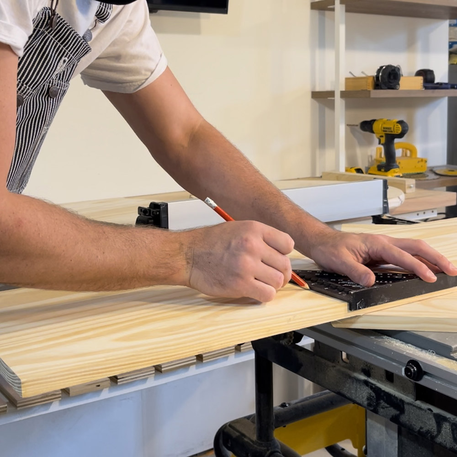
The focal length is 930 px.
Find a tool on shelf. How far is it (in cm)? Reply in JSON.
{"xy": [386, 142], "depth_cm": 277.4}
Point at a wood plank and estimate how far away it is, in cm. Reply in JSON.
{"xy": [360, 177], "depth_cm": 242.2}
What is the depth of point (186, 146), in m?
1.613
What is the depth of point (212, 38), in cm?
257.9
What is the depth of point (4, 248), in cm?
122.9
